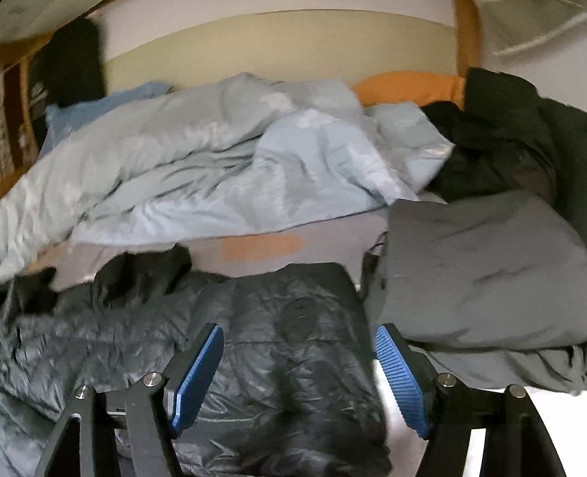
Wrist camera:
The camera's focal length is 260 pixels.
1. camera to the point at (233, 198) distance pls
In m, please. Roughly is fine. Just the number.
0.43
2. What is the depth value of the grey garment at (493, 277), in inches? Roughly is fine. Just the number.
7
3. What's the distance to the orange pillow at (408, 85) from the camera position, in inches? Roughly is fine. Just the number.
26
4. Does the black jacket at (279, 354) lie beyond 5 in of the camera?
Yes.
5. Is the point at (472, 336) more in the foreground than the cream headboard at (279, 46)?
Yes.
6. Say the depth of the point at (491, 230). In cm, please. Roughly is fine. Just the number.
20
